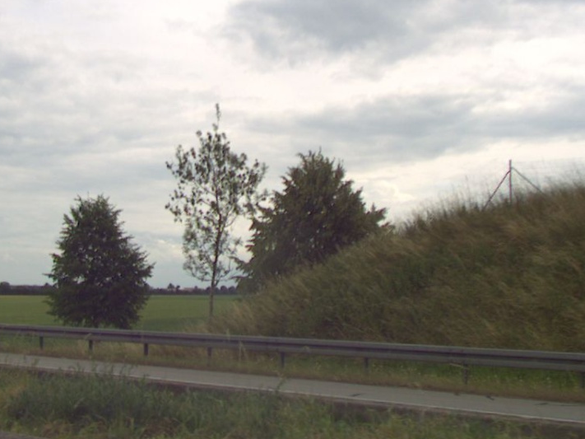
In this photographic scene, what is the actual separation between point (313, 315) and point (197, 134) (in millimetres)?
8633

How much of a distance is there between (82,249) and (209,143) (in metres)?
11.6

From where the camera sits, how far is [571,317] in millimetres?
19634

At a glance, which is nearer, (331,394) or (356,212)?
(331,394)

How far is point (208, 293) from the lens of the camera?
2779cm

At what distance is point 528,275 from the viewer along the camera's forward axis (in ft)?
69.5

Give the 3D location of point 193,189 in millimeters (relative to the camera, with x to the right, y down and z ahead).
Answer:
(-3427, -991, 28239)

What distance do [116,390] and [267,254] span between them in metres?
22.8

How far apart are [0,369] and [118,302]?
19058mm

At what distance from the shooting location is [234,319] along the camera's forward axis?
84.1 ft

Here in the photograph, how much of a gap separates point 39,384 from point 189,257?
14.8m

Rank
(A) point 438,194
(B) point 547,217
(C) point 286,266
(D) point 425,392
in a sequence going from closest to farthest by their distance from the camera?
(D) point 425,392, (B) point 547,217, (A) point 438,194, (C) point 286,266

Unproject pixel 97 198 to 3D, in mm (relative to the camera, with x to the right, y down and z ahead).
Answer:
(-9014, -963, 37237)

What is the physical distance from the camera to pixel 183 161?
2795 centimetres

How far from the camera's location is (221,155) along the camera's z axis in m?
28.0

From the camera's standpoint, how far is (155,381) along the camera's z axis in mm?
15147

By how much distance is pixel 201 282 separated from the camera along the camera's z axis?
93.4 ft

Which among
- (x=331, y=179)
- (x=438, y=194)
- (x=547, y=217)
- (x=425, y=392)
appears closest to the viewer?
(x=425, y=392)

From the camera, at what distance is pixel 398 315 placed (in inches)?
848

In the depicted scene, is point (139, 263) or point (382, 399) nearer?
point (382, 399)

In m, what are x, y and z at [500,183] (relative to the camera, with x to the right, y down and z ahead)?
(6.02, -1.00, 26.11)

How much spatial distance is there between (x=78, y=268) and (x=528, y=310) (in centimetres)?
2062
